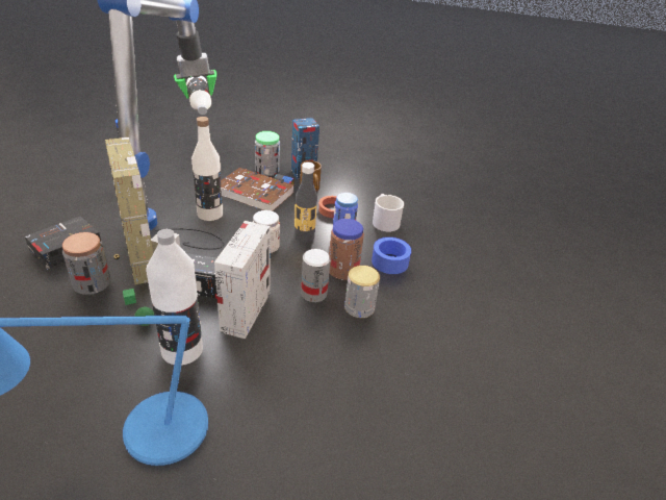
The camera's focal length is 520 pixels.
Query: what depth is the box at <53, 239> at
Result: Approximately 1.33 m.
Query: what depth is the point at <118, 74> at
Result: Approximately 1.25 m.
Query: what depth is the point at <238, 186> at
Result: Approximately 1.65 m.
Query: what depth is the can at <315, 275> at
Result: Approximately 1.23 m.
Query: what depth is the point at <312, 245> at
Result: Approximately 1.48 m.
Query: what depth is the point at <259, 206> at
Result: Approximately 1.60 m.
